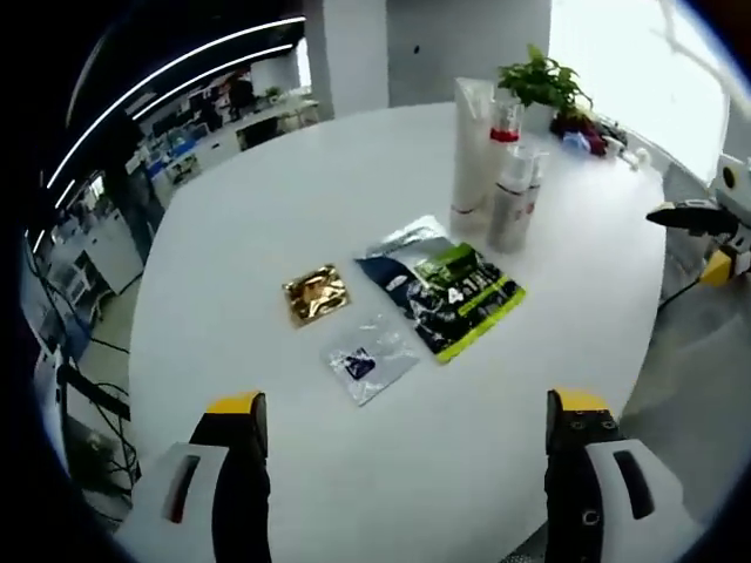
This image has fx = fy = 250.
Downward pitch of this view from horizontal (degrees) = 49
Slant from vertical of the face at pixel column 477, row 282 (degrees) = 88
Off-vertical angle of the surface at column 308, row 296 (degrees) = 90
